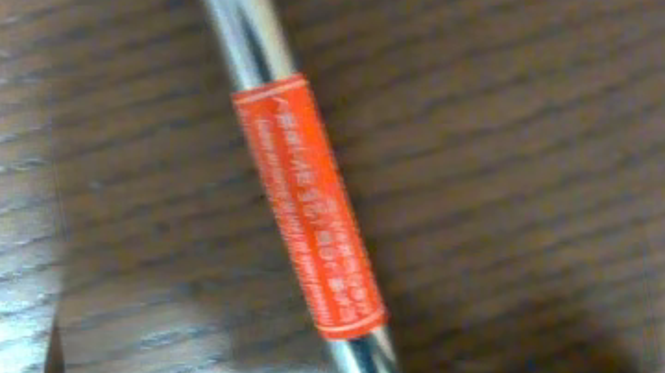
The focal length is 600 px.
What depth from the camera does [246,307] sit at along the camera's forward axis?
92 mm

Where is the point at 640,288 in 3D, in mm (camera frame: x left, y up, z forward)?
(-48, -16, 97)

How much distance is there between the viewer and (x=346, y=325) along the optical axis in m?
0.080

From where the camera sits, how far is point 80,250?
88 millimetres

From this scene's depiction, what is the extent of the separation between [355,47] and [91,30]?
0.037 metres

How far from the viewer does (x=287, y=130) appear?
76 millimetres

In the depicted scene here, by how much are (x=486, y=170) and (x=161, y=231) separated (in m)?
0.049

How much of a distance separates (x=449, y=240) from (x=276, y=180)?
0.101 feet

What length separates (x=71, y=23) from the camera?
8.3 cm

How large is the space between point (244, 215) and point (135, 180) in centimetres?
1.7

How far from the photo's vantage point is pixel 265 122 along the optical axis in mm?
76

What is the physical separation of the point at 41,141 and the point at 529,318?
7.9 centimetres

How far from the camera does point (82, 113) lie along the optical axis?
8.5 cm

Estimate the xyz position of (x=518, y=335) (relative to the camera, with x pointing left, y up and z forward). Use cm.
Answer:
(-2.9, -2.4, 9.7)

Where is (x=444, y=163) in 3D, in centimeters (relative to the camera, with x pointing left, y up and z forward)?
(-1.6, 0.3, 9.1)

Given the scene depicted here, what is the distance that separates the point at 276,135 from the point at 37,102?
37 millimetres

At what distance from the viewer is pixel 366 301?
8.0 cm

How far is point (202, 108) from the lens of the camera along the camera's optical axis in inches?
3.40
